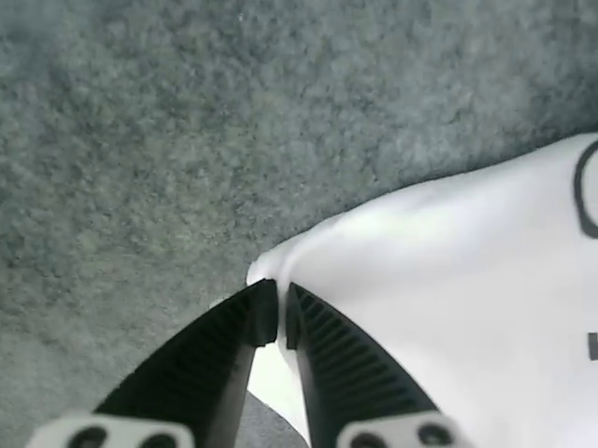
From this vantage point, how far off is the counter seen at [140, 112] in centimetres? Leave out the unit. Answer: 12.3
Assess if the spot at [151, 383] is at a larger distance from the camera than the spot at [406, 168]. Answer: no
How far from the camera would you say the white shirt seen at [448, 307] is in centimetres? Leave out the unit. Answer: 14.0
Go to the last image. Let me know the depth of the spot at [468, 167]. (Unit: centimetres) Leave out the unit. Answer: 12.5
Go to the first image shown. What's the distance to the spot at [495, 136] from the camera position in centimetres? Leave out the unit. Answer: 12.2
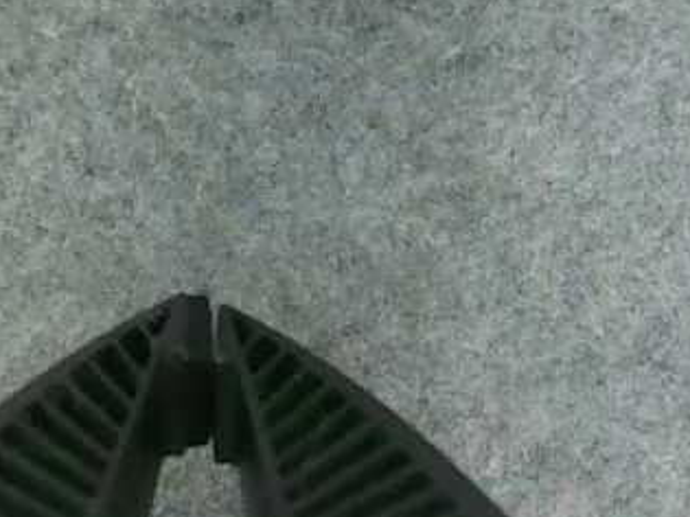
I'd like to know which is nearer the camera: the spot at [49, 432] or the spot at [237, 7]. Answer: spot at [49, 432]
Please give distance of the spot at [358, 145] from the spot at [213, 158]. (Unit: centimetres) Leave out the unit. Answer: 3.9
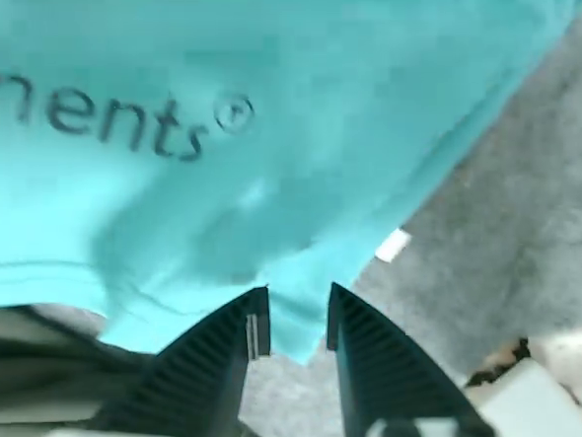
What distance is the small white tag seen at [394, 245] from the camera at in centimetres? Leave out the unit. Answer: 17.7
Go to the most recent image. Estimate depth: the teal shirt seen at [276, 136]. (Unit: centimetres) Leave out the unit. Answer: 14.5
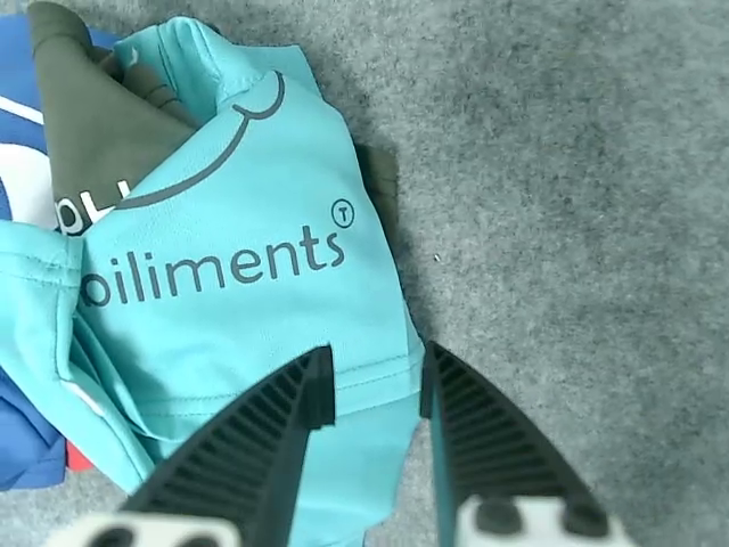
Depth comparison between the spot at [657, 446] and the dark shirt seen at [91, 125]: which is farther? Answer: spot at [657, 446]
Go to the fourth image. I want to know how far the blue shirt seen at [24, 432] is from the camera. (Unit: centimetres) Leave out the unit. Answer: 23.3
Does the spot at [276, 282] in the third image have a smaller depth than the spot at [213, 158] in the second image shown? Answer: yes
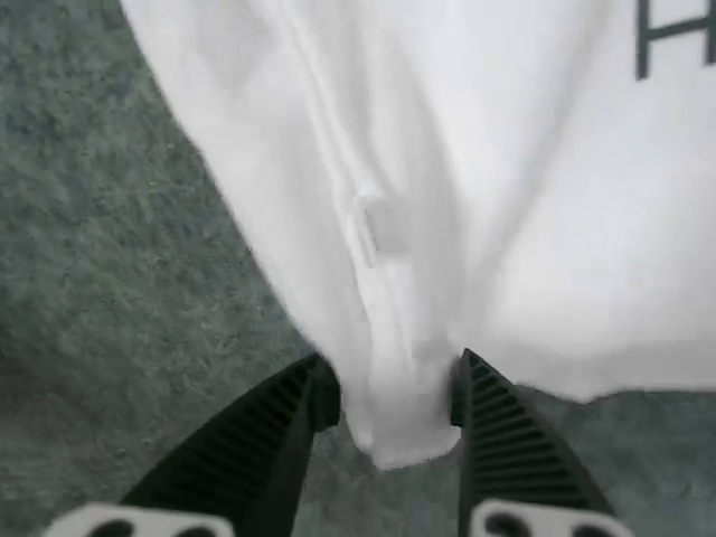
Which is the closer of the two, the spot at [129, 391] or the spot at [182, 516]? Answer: spot at [182, 516]
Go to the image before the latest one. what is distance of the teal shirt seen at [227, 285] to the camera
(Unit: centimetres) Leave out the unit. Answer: 19.4
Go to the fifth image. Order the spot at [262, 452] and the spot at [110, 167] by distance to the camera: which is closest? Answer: spot at [262, 452]
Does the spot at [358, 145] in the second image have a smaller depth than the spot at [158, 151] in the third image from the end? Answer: no
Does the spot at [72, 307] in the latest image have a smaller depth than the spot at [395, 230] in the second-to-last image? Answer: yes
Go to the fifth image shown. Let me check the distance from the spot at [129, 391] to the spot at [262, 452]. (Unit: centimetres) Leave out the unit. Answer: 14.4
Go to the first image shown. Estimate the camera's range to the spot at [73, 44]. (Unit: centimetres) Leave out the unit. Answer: 11.5
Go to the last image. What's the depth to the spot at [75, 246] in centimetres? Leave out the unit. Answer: 18.0
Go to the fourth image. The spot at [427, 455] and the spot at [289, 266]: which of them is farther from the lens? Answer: spot at [427, 455]
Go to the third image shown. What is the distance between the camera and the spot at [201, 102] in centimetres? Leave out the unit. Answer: 13.5
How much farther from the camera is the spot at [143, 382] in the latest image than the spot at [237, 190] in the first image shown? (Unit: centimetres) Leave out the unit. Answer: 7.2
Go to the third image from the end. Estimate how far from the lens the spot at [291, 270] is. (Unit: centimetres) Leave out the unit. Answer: 17.1
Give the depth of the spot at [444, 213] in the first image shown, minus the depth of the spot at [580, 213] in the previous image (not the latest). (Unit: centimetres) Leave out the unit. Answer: -11.3
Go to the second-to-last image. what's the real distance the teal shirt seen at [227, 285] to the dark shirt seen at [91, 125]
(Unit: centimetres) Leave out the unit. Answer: 7.1
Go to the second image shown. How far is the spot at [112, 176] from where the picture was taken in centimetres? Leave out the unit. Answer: 25.7
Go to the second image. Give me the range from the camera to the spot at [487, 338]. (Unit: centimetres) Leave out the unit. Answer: 27.0
